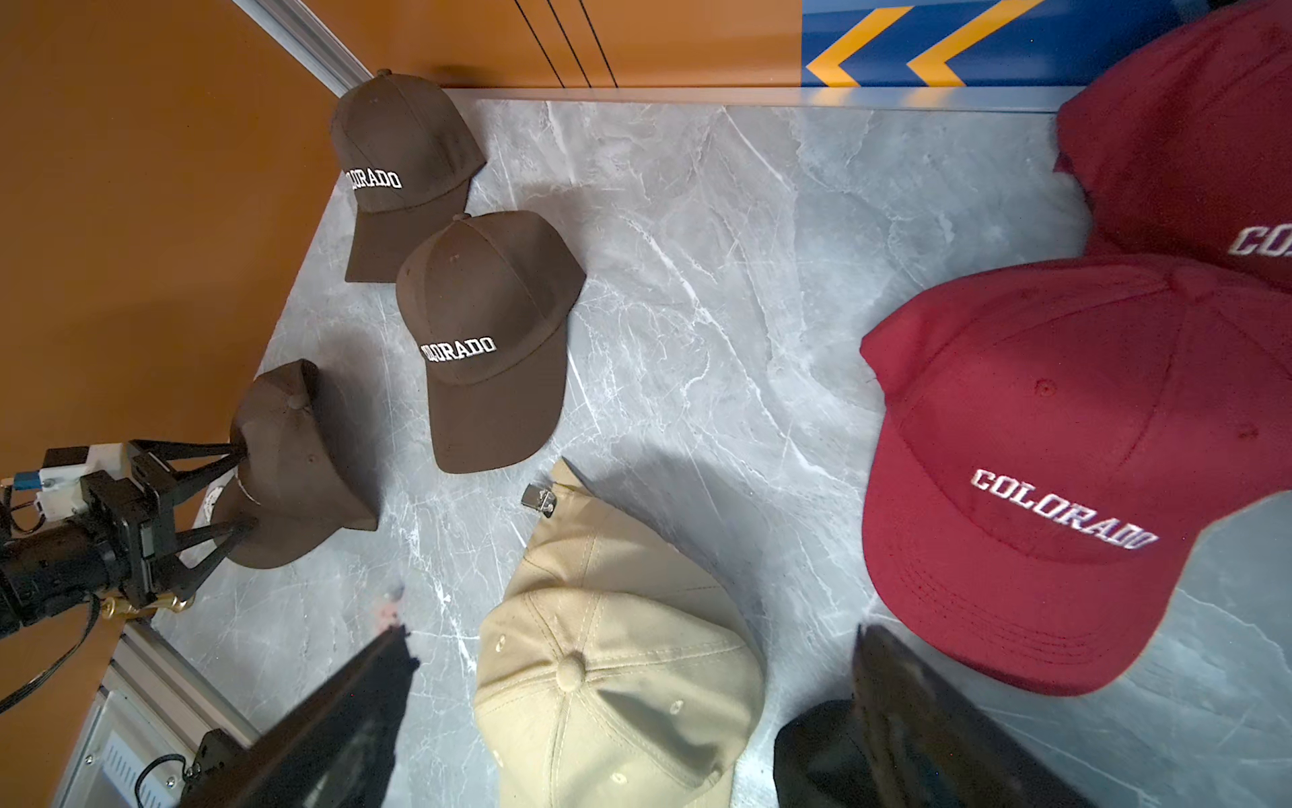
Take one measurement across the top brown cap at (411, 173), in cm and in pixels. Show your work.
Actual size ~ 14.1 cm
Endpoints: (350, 180), (482, 166)
Size in pixels = sqrt((482 - 350)**2 + (180 - 166)**2) = 133 px
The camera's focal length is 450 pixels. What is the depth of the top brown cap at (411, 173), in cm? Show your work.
Depth = focal length * actual size / size in pixels = 450 * 14.1 / 133 = 47.7 cm
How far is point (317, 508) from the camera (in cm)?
45.6
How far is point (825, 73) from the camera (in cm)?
42.3
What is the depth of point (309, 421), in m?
0.445
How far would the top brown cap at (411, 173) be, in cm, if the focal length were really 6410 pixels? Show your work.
Depth = focal length * actual size / size in pixels = 6410 * 14.1 / 133 = 679.6 cm
